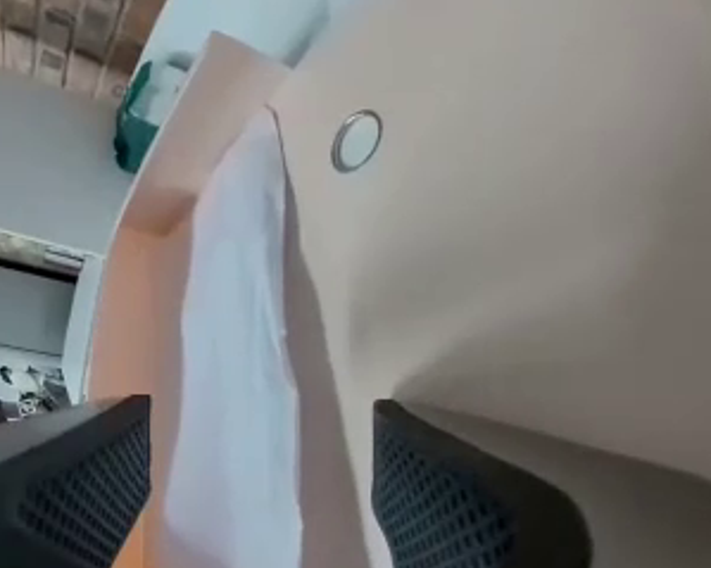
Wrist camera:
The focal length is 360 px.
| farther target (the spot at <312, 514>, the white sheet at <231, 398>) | white sheet at <231, 398> |
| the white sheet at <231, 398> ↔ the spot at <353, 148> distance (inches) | 5.1 |
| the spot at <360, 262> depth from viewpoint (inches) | 5.1 |
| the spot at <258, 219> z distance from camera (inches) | 7.0 |
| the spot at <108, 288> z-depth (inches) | 9.2 |
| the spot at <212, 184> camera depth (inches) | 9.4 |
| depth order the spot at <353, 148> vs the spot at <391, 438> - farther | spot at <353, 148> |
